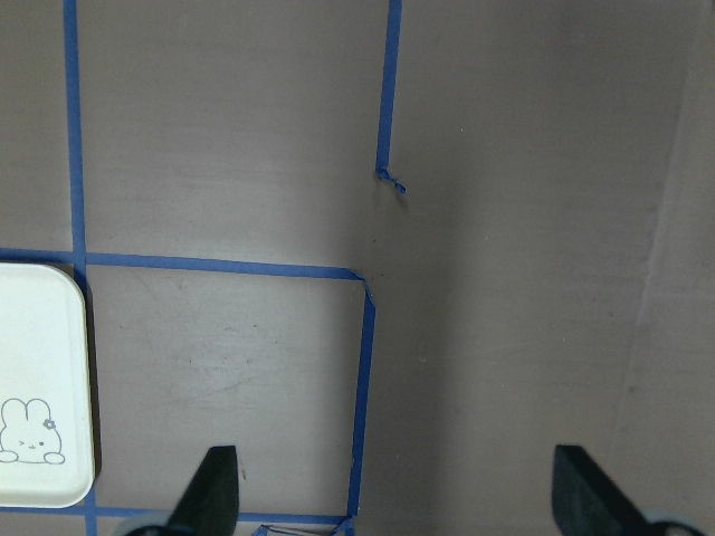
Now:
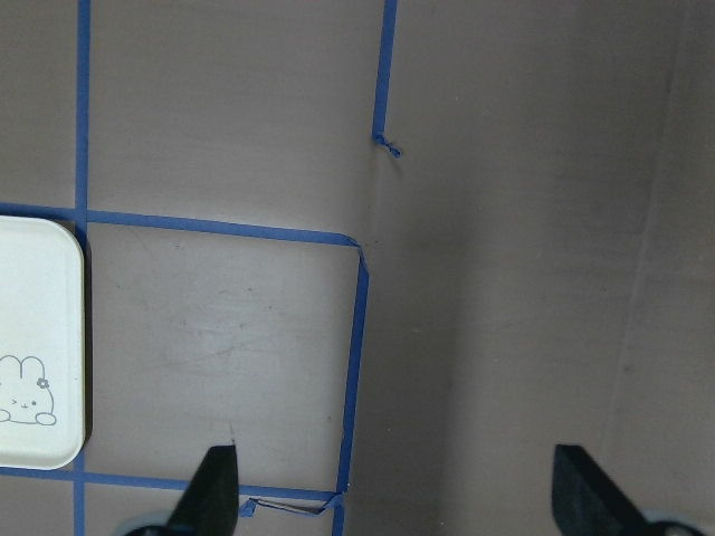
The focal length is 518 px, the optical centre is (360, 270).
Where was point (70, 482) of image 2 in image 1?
[82, 517]
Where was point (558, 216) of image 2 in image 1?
[564, 244]
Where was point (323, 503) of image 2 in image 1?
[334, 526]
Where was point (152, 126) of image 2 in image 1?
[148, 165]
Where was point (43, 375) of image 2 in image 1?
[49, 416]
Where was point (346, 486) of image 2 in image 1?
[357, 510]
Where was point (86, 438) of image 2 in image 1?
[96, 475]
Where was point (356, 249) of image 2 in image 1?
[362, 283]
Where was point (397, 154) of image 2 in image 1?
[402, 189]
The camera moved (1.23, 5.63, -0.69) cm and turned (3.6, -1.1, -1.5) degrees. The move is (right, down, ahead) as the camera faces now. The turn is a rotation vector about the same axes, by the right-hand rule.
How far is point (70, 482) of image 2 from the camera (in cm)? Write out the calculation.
In image 1: (82, 517)
Lens distortion: small
With the camera's turn undone = (82, 517) rotated by (-3.6, 1.1, 1.5) degrees = (79, 548)
Parallax in y = 548 - 482 = 66 px
Pixels from centre = 548 - 270 = 278 px
Depth = (focal length × move down - pixels from centre × move ahead) / parallax = (518 × 5.63 - 278 × (-0.69)) / 66 = (2916.34 - (-191.82)) / 66 = 3108.16 / 66 = 47.1 cm
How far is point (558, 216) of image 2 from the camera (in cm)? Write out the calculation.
In image 1: (564, 244)
Lens distortion: small
With the camera's turn undone = (564, 244) rotated by (-3.6, 1.1, 1.5) degrees = (576, 282)
Parallax in y = 282 - 216 = 66 px
Pixels from centre = 282 - 270 = 12 px
Depth = (focal length × move down - pixels from centre × move ahead) / parallax = (518 × 5.63 - 12 × (-0.69)) / 66 = (2916.34 - (-8.28)) / 66 = 2924.62 / 66 = 44.3 cm
